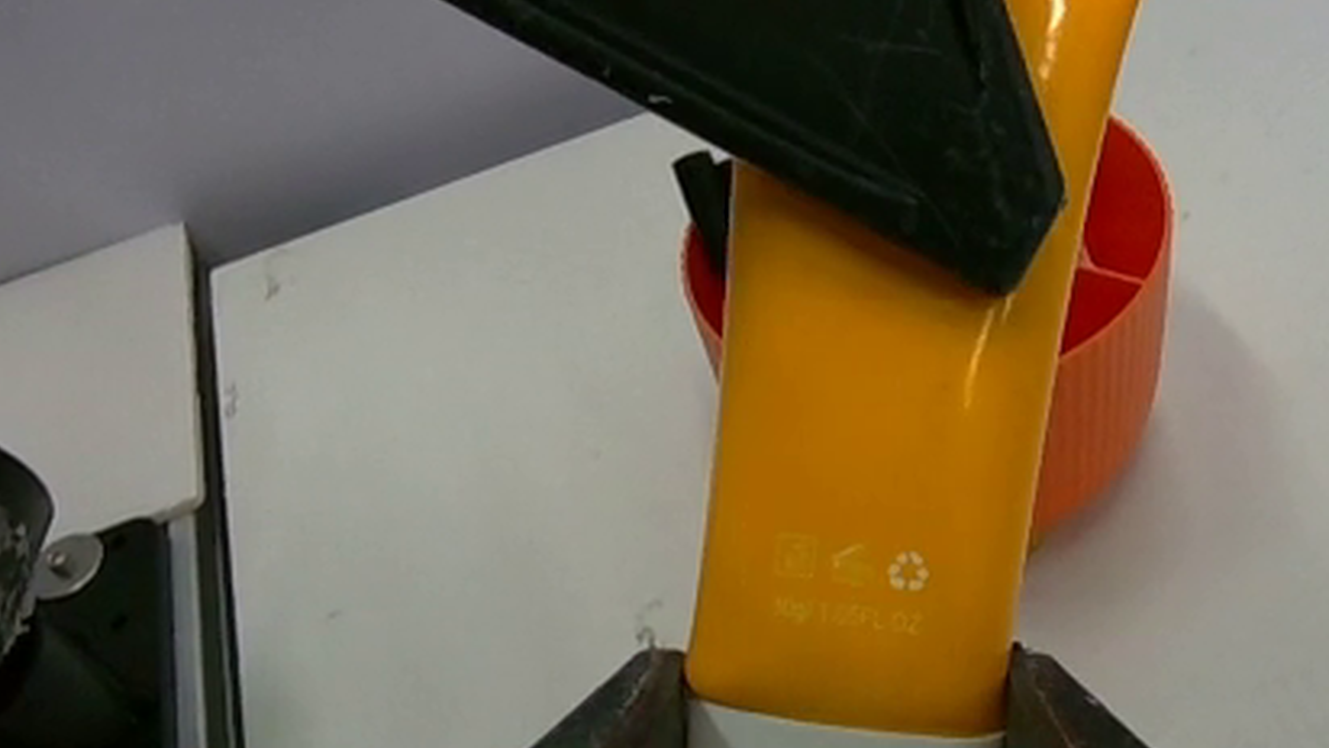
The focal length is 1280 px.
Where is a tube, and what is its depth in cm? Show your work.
Position in the image: (885, 385)
Opposite edges: (724, 375), (1044, 436)
Span in pixels = √((1044 - 724)² + (436 - 375)²) = 326 px
Physical span ≈ 3.5 cm
Depth = focal length · physical span / span in pixels = 1280 · 3.5 / 326 = 13.7 cm
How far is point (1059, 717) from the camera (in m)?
0.115
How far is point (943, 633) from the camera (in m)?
0.134
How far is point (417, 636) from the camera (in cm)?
43.4
